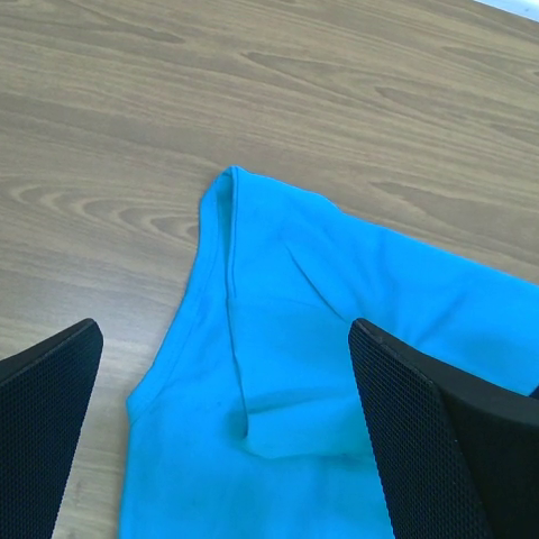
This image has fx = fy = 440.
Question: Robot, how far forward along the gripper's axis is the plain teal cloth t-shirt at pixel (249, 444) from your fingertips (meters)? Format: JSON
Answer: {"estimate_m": 0.020}

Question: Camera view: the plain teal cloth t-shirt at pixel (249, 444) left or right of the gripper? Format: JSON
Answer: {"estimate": "right"}

